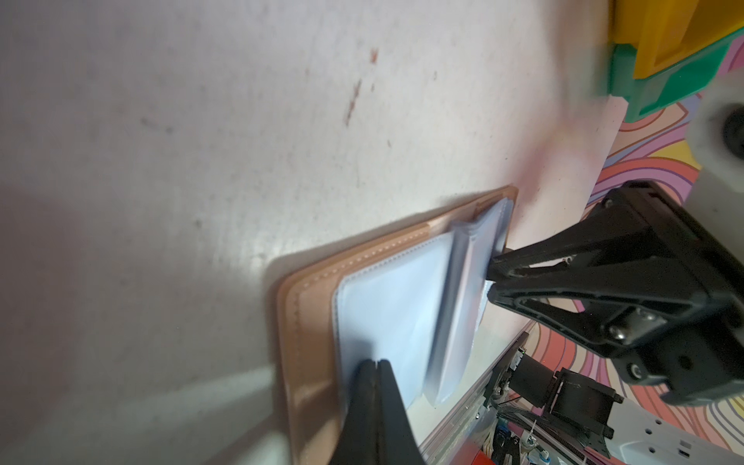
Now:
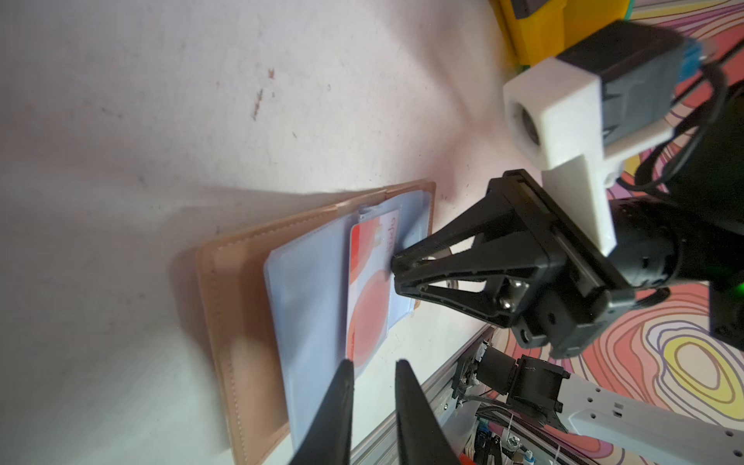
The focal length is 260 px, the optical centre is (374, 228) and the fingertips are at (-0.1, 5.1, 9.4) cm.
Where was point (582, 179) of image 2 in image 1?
out of view
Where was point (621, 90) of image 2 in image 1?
out of view
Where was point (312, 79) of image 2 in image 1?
[419, 64]
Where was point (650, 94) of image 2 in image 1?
out of view
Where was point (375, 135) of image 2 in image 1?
[470, 138]
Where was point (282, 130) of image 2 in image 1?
[376, 138]
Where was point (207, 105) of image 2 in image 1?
[292, 106]
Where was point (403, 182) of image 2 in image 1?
[488, 191]
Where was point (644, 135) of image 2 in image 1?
out of view
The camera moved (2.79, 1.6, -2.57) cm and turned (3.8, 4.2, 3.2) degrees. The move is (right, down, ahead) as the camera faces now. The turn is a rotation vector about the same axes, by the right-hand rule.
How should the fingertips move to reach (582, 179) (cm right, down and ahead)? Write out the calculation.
Same point in image 1: out of view, so can't triangulate
Estimated depth ~ 11.4 cm
Right of the camera = (x - centre x) * depth / focal length = (582 - 374) * 11.4 / 260 = 9.1 cm
Down from the camera = (y - centre y) * depth / focal length = (179 - 228) * 11.4 / 260 = -2.1 cm
From the fingertips = (right, down, depth) - fingertips = (9.1, -2.1, 11.4) - (-0.1, 5.1, 9.4) = (9.2, -7.2, 2.0) cm
Between the fingers? no
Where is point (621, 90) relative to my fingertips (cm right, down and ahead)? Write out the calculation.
Same point in image 1: out of view, so can't triangulate
Estimated depth ~ 8.8 cm
Right of the camera ~ 8.4 cm
Down from the camera ~ -4.4 cm
From the fingertips = (right, down, depth) - fingertips = (8.4, -4.4, 8.8) - (-0.1, 5.1, 9.4) = (8.5, -9.5, -0.6) cm
Between the fingers? no
